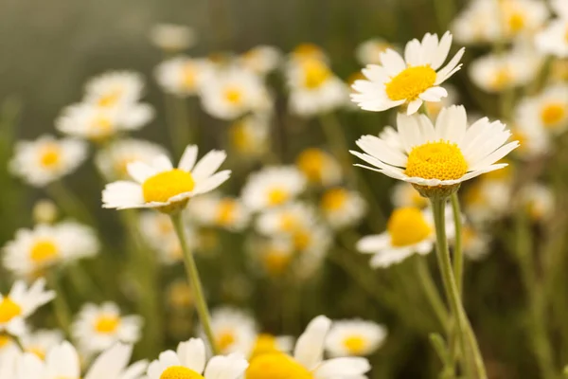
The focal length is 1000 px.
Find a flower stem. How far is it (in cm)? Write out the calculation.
Pixel: (195, 282)
Edge pixels: (174, 214), (216, 354)
Size in the image = √((216 − 174)² + (354 − 214)²) = 146 px
Real size ≈ 3.2 cm
Distance from the camera = focal length × real size / size in the image = 1000 × 3.2 / 146 = 21.9 cm
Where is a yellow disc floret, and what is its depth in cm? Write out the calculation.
Pixel: (436, 161)
Edge pixels: (406, 162), (467, 162)
Size in the image = 467 − 406 = 61 px
Real size ≈ 1.2 cm
Distance from the camera = focal length × real size / size in the image = 1000 × 1.2 / 61 = 19.7 cm
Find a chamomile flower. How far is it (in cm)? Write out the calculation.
Pixel: (438, 150)
Edge pixels: (353, 153), (518, 142)
Size in the image = √((518 − 353)² + (153 − 142)²) = 165 px
Real size ≈ 3.3 cm
Distance from the camera = focal length × real size / size in the image = 1000 × 3.3 / 165 = 20.0 cm
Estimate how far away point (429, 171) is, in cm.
19.4
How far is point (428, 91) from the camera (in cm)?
20.3
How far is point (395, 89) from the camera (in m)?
0.207
